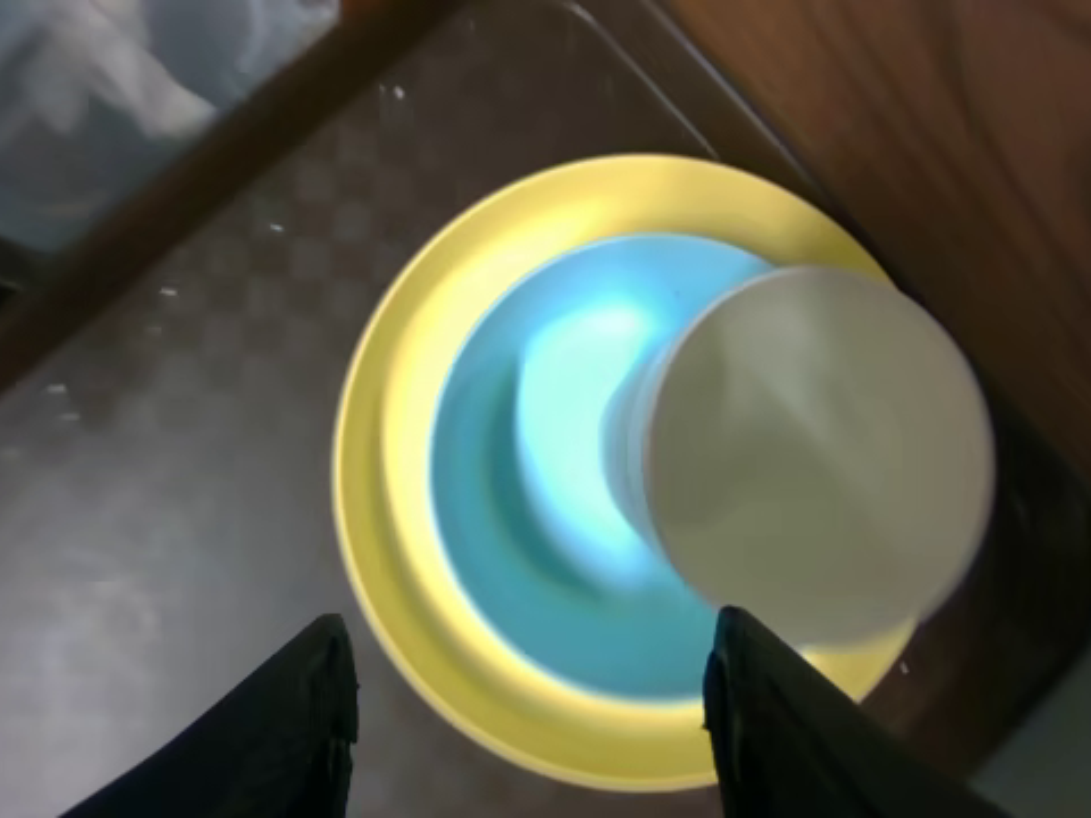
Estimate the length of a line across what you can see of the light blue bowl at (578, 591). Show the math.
Real size: about 13.5 cm
Edges: (551, 673), (618, 239)
Size in the image = sqrt((618 - 551)^2 + (673 - 239)^2) = 439 px
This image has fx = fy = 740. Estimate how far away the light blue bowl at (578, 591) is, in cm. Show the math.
Depth = focal length * real size / size in the image = 740 * 13.5 / 439 = 22.8 cm
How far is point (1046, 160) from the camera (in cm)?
25.9
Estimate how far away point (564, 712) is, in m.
0.226
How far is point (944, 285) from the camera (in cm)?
25.3
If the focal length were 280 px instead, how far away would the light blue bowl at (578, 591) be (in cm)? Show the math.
Depth = focal length * real size / size in the image = 280 * 13.5 / 439 = 8.6 cm
